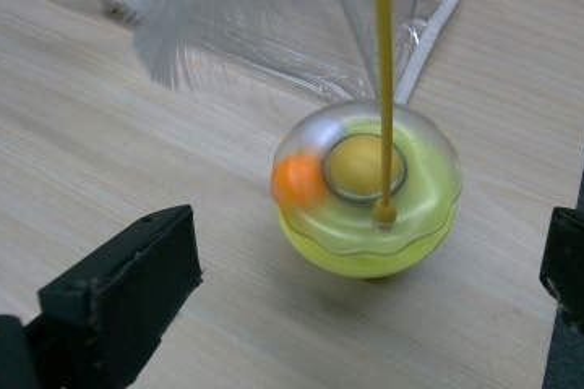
Tell me the move, in the camera's own directions (left/right, up/down, forward/back), that brings the yellow-green toy at (369, 190) to where the orange ball at (297, 180) is. Use cm. Positive means right and up and forward. Format: JSON Answer: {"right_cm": -3.0, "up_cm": 0.4, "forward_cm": 0.6}
Does the orange ball span more than 1.3 cm in width? Format: JSON Answer: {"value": true}
